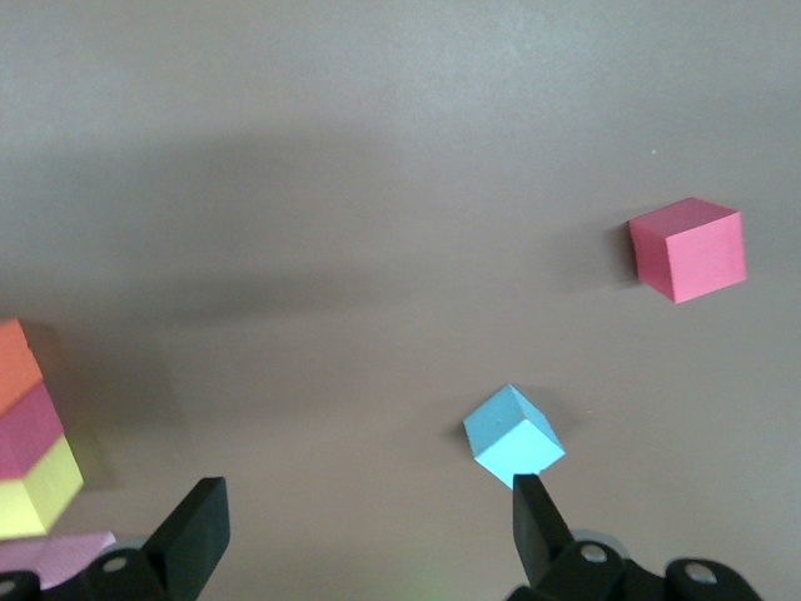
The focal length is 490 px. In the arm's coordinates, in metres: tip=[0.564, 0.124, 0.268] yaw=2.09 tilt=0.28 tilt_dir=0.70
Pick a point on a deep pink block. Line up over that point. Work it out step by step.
Deep pink block: at (31, 428)
Where the gripper would land: (370, 252)
Gap right in the picture ≈ -0.299 m
Gap up in the picture ≈ -0.139 m
Picture right, in the arm's axes = (cos(yaw), sin(yaw)) = (cos(2.09), sin(2.09)) = (-0.496, 0.868)
Picture up, in the arm's axes = (-sin(yaw), cos(yaw)) = (-0.868, -0.496)
Move = gap right · picture right + gap up · picture up = -0.299 · (-0.496, 0.868) + (-0.139) · (-0.868, -0.496) = (0.269, -0.191) m
New position = tip + move = (0.564, 0.124) + (0.269, -0.191) = (0.833, -0.067) m
Distance to move = √(0.269² + (-0.191)²) = 0.330 m
Lined up before moving (within 0.02 m)? 0.330 ≥ 0.02, so no
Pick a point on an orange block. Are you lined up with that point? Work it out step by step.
Orange block: at (20, 374)
Where the gripper would land: (370, 252)
Gap right in the picture ≈ -0.301 m
Gap up in the picture ≈ -0.092 m
Picture right, in the arm's axes = (cos(yaw), sin(yaw)) = (cos(2.09), sin(2.09)) = (-0.496, 0.868)
Picture up, in the arm's axes = (-sin(yaw), cos(yaw)) = (-0.868, -0.496)
Move = gap right · picture right + gap up · picture up = -0.301 · (-0.496, 0.868) + (-0.092) · (-0.868, -0.496) = (0.229, -0.216) m
New position = tip + move = (0.564, 0.124) + (0.229, -0.216) = (0.793, -0.092) m
Distance to move = √(0.229² + (-0.216)²) = 0.315 m
Lined up (within 0.02 m)? 0.315 ≥ 0.02, so no
